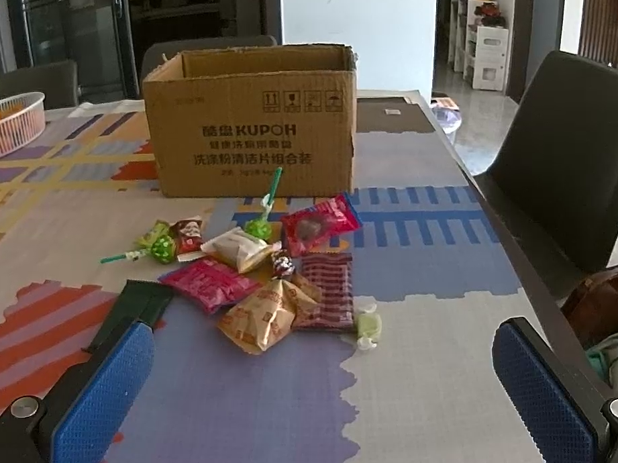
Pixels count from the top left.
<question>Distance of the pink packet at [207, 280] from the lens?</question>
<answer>13.2 in</answer>
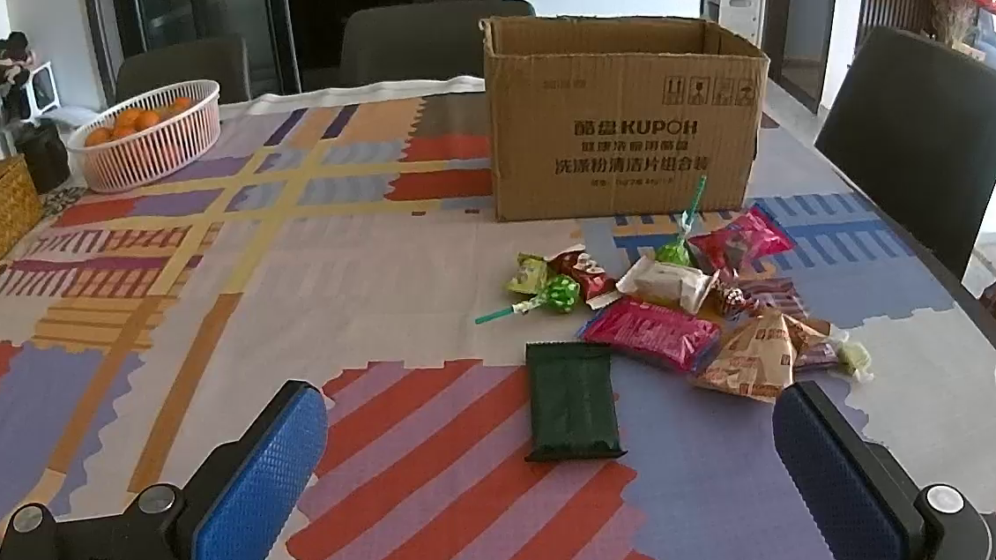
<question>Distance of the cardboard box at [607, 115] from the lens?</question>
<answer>16.7 in</answer>
